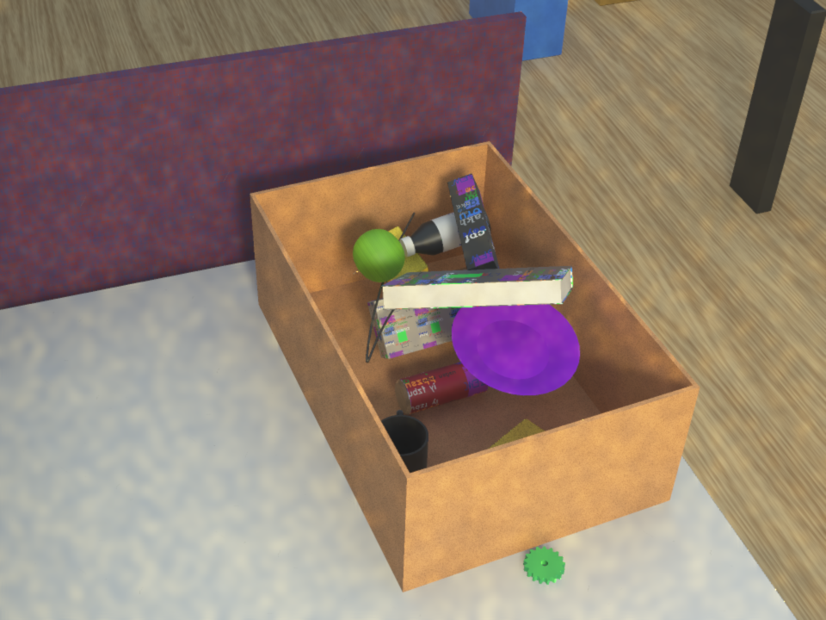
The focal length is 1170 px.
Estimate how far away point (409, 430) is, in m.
1.598
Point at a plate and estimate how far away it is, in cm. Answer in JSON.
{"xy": [516, 347], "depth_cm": 163.7}
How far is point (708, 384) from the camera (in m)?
2.672
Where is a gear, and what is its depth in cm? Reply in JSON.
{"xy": [540, 570], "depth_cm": 151.0}
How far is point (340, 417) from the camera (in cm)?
157.0
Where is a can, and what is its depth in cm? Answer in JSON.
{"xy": [437, 387], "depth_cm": 169.9}
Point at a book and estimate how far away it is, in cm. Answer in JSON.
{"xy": [479, 288], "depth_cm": 152.2}
